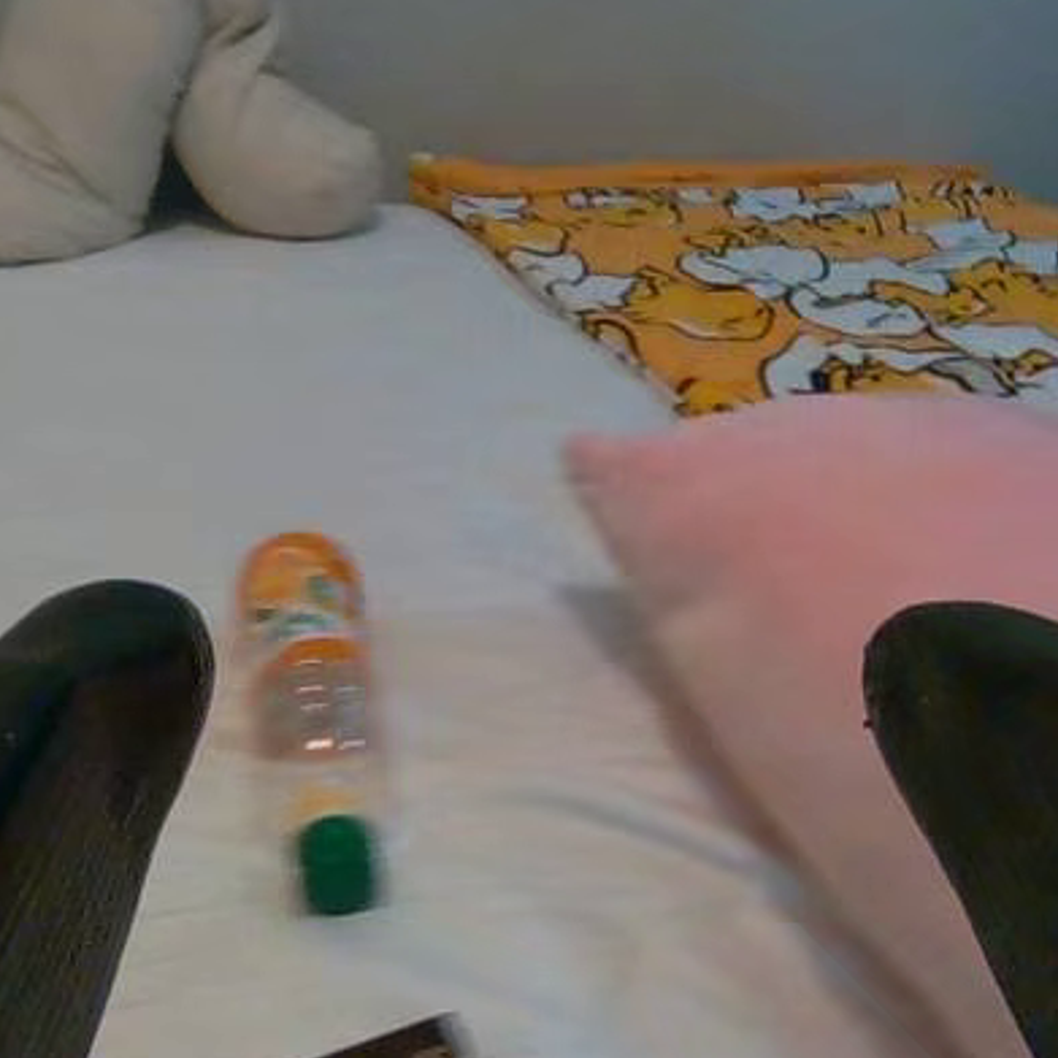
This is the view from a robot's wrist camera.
What's the distance from my viewpoint to the bottle?
A: 10.8 inches
B: 16.7 inches
C: 4.5 inches
D: 7.0 inches
B: 16.7 inches
Determine the physical width of the bottle.
A: 1.0 inches
B: 0.5 inches
C: 1.8 inches
C: 1.8 inches
